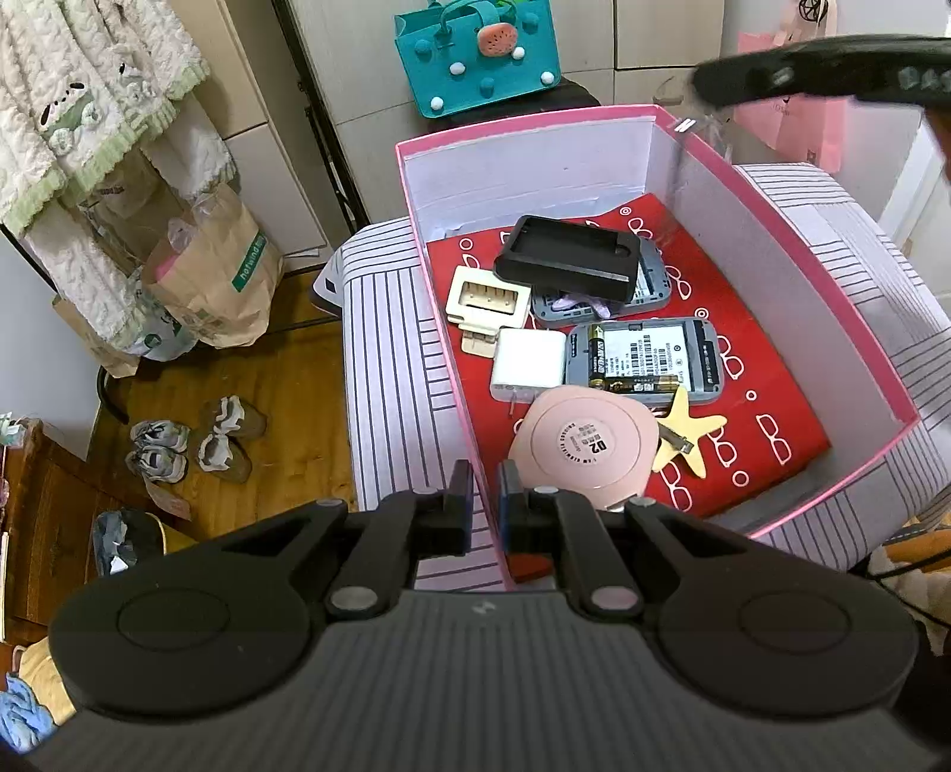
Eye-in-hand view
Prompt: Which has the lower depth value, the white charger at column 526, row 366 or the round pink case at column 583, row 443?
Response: Should be the round pink case.

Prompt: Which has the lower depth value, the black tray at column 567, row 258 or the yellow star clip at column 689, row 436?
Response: Should be the yellow star clip.

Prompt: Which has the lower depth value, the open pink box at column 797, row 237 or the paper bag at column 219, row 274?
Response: Should be the open pink box.

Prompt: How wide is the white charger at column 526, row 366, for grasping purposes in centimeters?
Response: 4.2 cm

